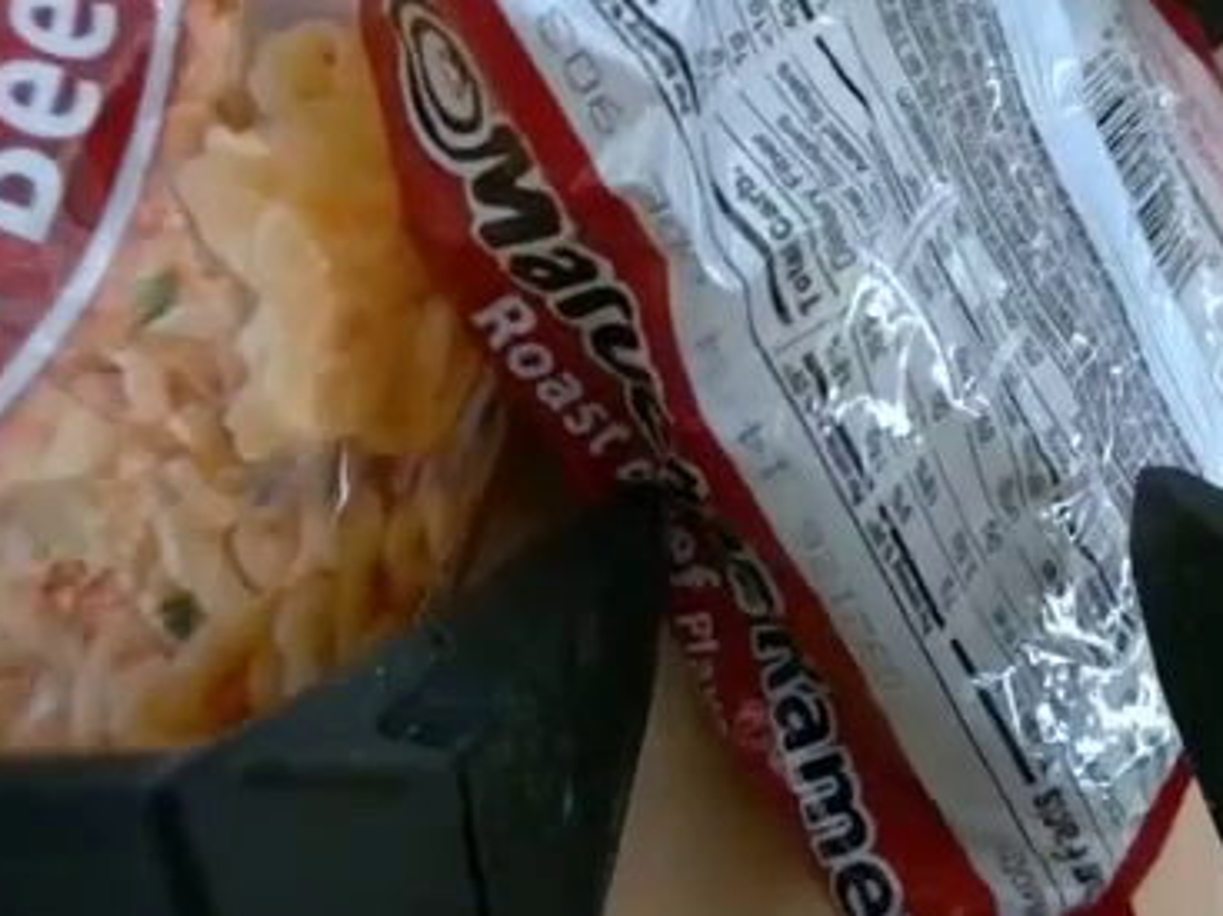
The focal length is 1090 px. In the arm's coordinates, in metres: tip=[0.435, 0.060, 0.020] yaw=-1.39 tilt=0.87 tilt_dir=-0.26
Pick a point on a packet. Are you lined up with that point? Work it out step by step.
Packet: at (848, 228)
Spot straight below the gripper: (877, 546)
Error right in the image: about -0.017 m
Error up in the image: about 0.019 m
Image right, in the arm's axes = (cos(yaw), sin(yaw)) = (cos(-1.39), sin(-1.39)) = (0.180, -0.984)
Image up, in the arm's axes = (-sin(yaw), cos(yaw)) = (0.984, 0.180)
Move = error right * image right + error up * image up = -0.017 * (0.180, -0.984) + 0.019 * (0.984, 0.180) = (0.016, 0.020) m
Goal = tip + move = (0.435, 0.060) + (0.016, 0.020) = (0.451, 0.080) m
Distance to move = sqrt(0.016^2 + 0.020^2) = 0.026 m
Lined up (within 0.02 m)? 0.026 >= 0.02, so no
